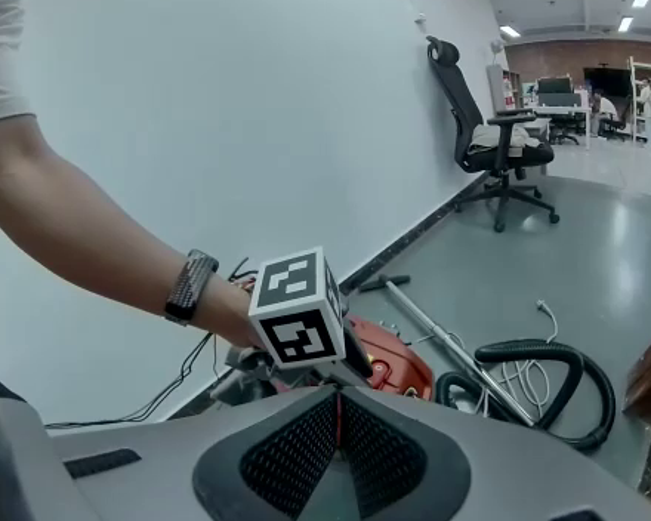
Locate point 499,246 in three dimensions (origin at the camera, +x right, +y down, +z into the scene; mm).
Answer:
(932, -89, 1014)

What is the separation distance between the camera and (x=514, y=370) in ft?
1.707

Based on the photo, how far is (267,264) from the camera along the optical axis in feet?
0.702

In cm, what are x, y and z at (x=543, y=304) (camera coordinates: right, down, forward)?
(85.3, 15.9, 64.3)

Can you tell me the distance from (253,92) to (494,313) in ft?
3.963

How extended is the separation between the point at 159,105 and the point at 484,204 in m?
1.878

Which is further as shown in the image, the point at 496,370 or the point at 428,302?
the point at 428,302

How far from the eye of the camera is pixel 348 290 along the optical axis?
1099mm

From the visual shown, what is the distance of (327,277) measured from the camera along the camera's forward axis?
193 millimetres

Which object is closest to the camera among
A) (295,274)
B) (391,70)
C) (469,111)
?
(295,274)

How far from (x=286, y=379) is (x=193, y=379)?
826 mm

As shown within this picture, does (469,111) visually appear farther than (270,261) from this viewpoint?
Yes

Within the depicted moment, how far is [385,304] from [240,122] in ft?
3.033

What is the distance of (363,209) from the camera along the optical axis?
1.052 m

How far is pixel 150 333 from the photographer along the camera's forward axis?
66.0cm

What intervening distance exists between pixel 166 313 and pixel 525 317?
3.398ft

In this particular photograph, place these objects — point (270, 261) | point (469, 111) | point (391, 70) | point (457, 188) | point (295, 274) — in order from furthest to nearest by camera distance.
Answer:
point (457, 188) > point (469, 111) > point (391, 70) > point (270, 261) > point (295, 274)

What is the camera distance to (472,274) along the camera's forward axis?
36.74 inches

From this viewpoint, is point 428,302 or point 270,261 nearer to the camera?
point 270,261

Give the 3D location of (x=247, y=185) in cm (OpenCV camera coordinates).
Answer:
(-27.2, -26.2, 75.5)

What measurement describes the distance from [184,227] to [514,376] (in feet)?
3.791

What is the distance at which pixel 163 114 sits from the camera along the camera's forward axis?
1.815 feet

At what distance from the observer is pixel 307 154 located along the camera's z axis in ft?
2.754
